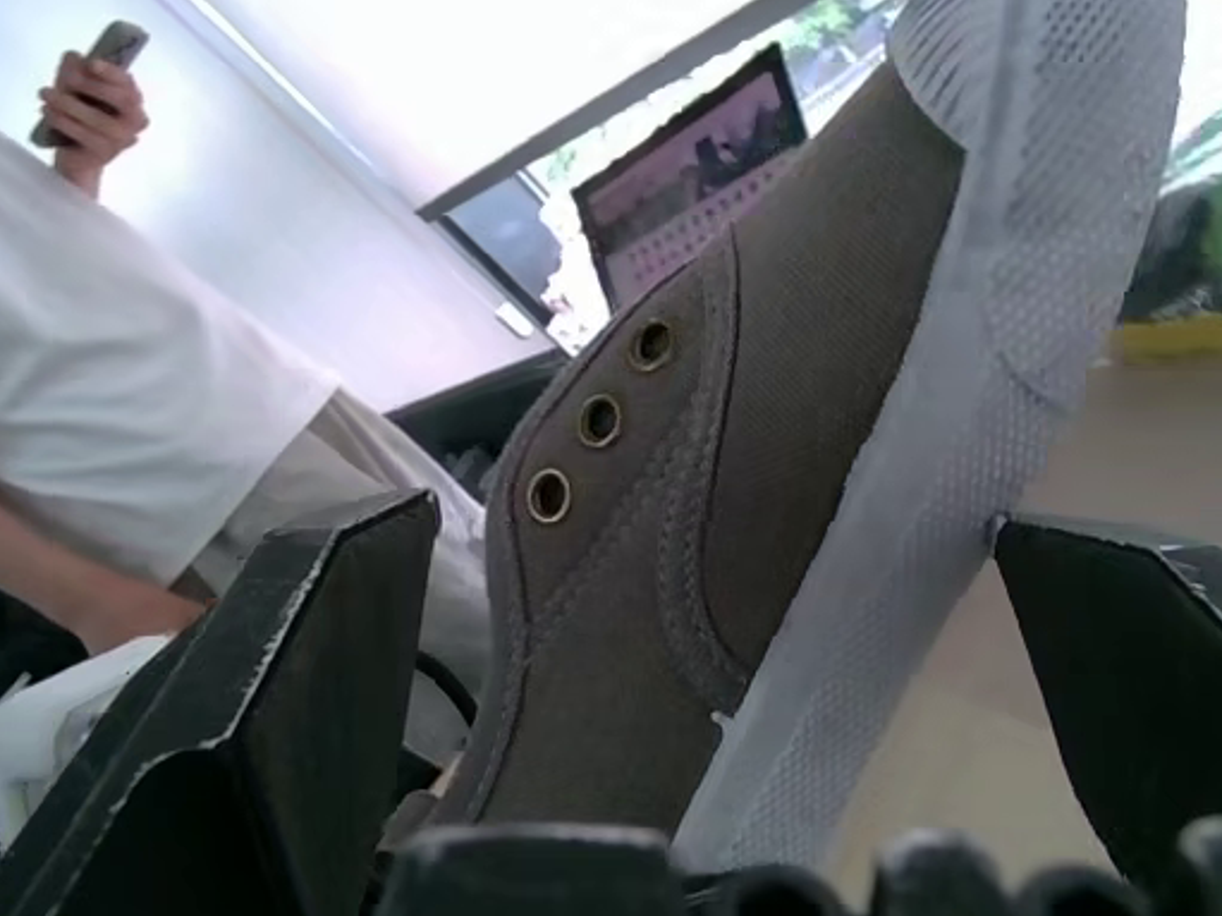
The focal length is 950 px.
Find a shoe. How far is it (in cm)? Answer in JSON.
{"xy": [752, 493], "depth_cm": 10.8}
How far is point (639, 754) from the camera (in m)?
0.11
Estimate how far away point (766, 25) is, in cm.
85.7
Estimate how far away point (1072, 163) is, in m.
0.10
